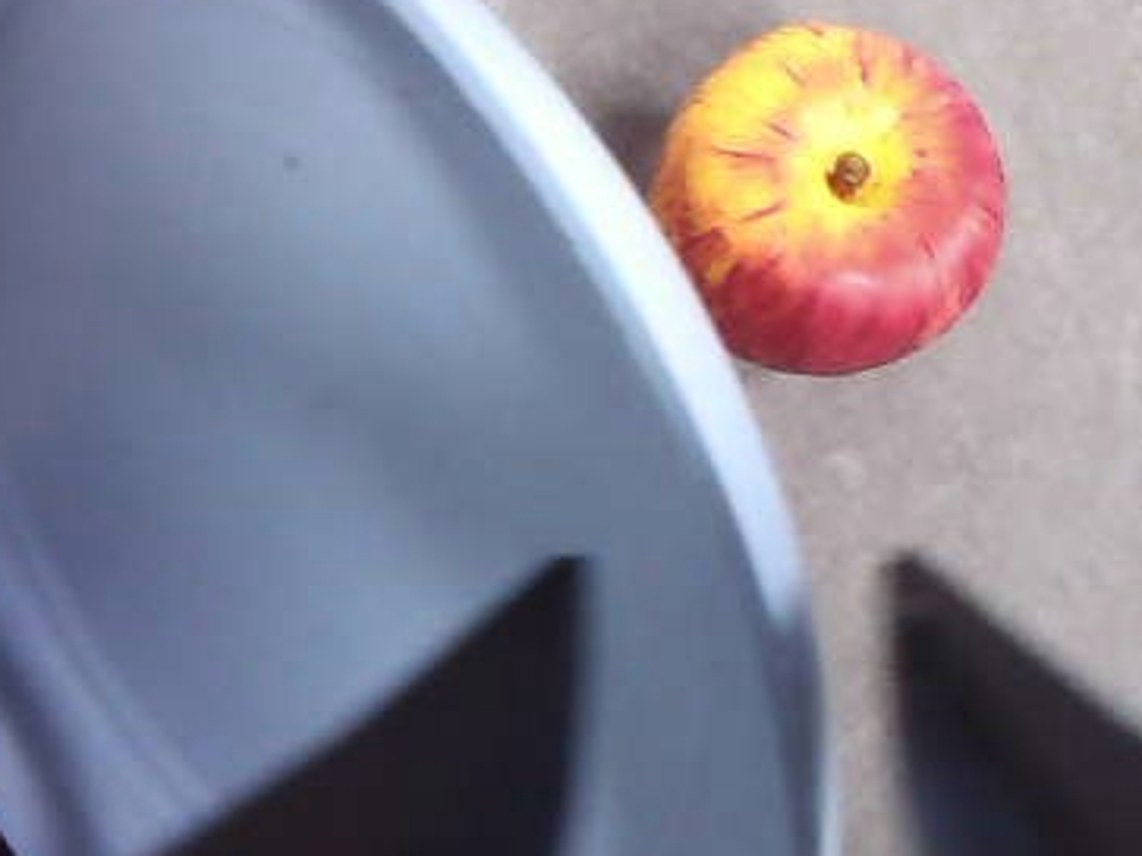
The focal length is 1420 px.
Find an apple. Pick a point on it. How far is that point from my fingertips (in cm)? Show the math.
Where the fingertips would meet: pixel (745, 654), depth ≈ 12.3 cm
Apple: pixel (825, 199), depth ≈ 28.7 cm
Ahead = object depth - fingertip depth = 28.7 - 12.3 = 16.4 cm
Right of the fingertips ≈ 1.7 cm
Down from the fingertips ≈ -5.2 cm
Distance = √(ahead² + right² + down²) = √(16.4² + 1.7² + (-5.2)²) = 17.3 cm
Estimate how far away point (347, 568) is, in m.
0.201
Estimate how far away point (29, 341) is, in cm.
20.9
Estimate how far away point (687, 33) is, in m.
0.361
